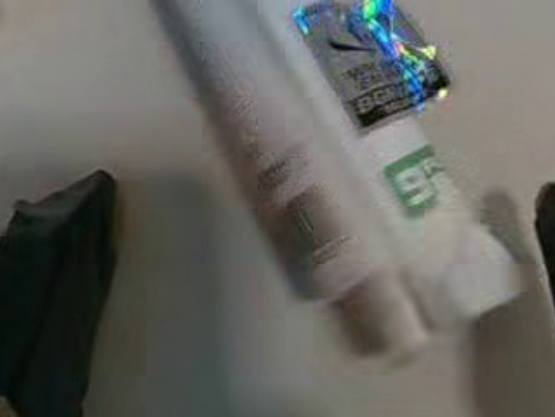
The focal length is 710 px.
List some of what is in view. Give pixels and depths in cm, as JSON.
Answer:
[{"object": "white tube", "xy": [260, 89], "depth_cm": 10.3}]

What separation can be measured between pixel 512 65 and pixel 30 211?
0.082m

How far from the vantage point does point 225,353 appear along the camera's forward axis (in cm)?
10.3

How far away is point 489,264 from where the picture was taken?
0.100m

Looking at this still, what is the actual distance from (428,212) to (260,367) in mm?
33

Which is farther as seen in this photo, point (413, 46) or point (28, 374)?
point (413, 46)

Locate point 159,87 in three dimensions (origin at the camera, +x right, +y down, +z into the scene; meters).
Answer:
(-0.019, -0.019, 0.110)

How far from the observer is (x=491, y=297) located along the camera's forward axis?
99 mm

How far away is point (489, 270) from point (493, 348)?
0.058ft

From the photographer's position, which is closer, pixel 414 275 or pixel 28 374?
pixel 28 374

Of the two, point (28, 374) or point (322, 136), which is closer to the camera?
point (28, 374)

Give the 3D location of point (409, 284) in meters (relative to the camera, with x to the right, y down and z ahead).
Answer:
(0.018, 0.010, 0.097)

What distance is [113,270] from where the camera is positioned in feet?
0.336

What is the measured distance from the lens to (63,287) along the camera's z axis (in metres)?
0.079

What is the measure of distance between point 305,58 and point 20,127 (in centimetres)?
4.4

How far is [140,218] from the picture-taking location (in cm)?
10.5

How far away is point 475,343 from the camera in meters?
0.111

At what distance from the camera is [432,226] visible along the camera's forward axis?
9.9 centimetres
